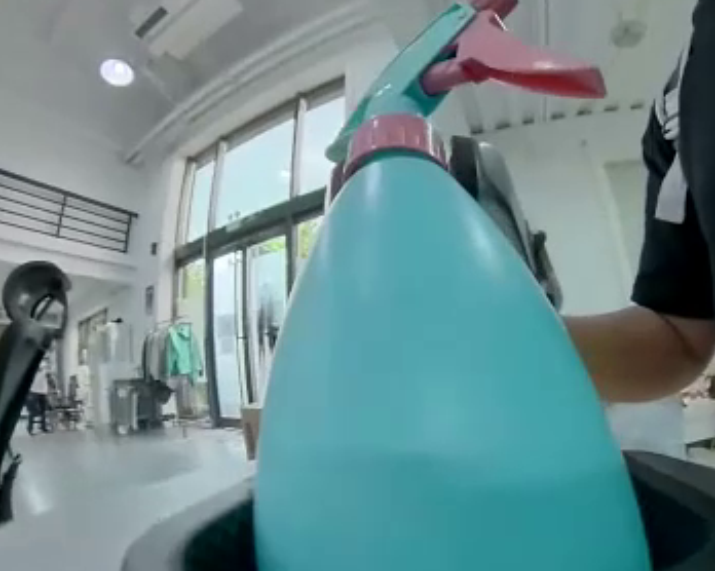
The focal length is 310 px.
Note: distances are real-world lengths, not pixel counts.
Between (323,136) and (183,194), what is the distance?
313.4 centimetres

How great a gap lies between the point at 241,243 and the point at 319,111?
2211 millimetres

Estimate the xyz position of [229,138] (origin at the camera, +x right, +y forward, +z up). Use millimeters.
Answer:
(-2371, 5415, 2565)

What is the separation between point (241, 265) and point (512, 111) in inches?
156.54

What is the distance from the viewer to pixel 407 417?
6.4 cm

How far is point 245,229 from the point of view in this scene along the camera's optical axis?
4.590 m

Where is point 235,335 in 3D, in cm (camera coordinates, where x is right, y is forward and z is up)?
(-176.9, 453.5, -69.6)

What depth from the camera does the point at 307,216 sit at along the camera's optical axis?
406.3 centimetres

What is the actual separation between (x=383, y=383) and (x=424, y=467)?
0.021 meters

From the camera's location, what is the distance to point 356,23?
3.454 metres

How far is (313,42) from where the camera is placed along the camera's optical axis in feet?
12.259

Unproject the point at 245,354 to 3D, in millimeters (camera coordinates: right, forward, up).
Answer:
(-1562, 4332, -919)

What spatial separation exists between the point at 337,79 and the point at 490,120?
294.6cm

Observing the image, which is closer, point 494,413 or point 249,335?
point 494,413

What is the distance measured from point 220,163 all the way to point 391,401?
625.9cm

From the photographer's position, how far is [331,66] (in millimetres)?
4049

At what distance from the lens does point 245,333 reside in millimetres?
4403

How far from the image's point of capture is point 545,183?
2.296 metres

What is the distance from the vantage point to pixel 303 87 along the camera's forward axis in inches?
173.64

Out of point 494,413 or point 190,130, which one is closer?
point 494,413
